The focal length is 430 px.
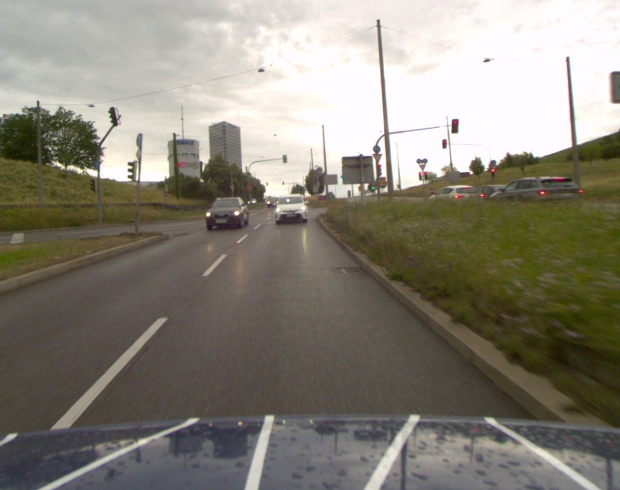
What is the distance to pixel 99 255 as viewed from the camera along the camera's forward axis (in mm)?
11576

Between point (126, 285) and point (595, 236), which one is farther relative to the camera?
point (126, 285)

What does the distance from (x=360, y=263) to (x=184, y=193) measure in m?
61.8

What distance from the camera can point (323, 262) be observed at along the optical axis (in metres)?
10.6

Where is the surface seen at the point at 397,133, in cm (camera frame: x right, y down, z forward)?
(598, -795, 3049)

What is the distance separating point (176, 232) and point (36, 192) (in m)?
31.9

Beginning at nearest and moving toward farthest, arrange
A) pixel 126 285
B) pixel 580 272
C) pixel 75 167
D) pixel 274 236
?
pixel 580 272, pixel 126 285, pixel 274 236, pixel 75 167

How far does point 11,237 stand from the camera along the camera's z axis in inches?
810

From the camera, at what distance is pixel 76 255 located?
11.4 metres

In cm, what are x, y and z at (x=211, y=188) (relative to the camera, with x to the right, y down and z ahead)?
(-1749, -975, 7222)

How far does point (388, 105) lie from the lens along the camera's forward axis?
26672 millimetres

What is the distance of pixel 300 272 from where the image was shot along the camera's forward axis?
9408 mm

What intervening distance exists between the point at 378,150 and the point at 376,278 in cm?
2333

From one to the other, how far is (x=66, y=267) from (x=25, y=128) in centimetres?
5865

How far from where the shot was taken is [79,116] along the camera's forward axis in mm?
58857

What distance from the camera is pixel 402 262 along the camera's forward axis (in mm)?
8299

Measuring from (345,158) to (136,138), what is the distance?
8.73m

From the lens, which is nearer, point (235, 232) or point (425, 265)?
point (425, 265)

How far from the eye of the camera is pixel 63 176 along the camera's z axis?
50.5m

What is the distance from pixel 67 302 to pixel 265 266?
4387mm

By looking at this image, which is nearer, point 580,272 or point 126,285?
point 580,272

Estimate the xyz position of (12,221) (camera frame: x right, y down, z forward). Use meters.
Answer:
(-17.34, -1.31, 23.28)

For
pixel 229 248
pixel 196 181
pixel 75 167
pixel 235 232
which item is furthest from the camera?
pixel 196 181
